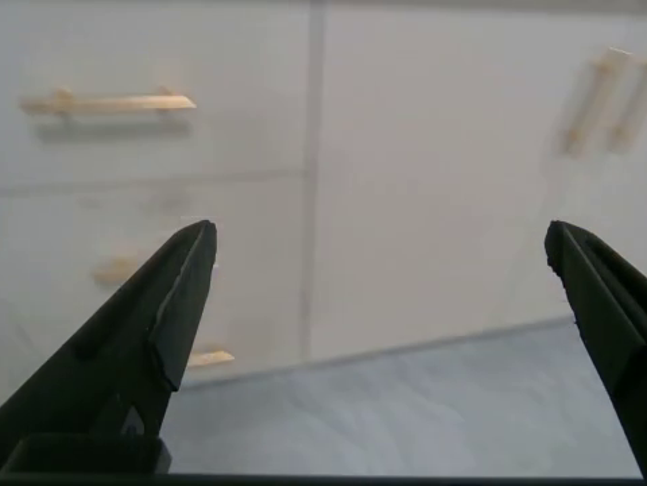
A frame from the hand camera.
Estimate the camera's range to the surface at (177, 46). 47.2 centimeters.
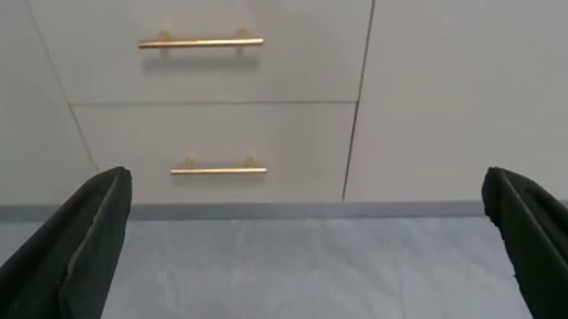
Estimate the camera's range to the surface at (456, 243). 95.0 centimeters.
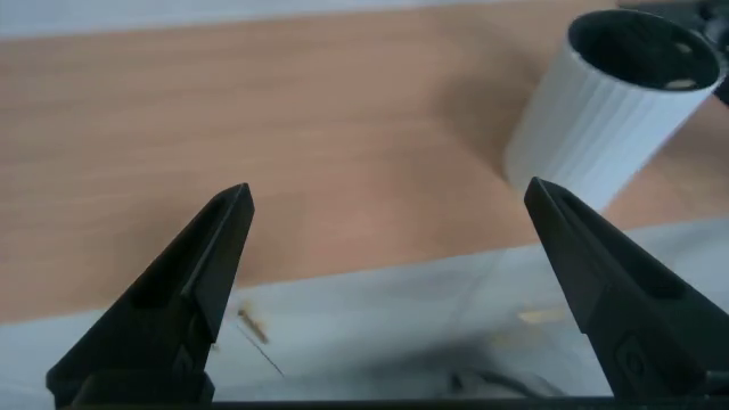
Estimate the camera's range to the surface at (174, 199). 49.5 centimeters.
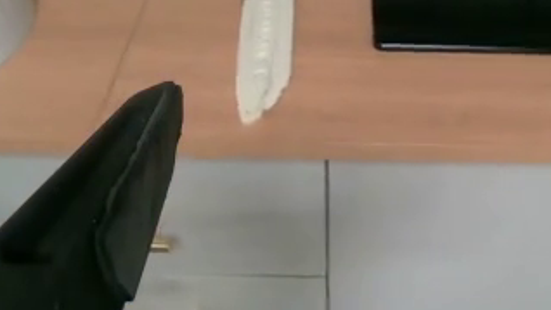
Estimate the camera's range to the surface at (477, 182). 43.7 centimeters.
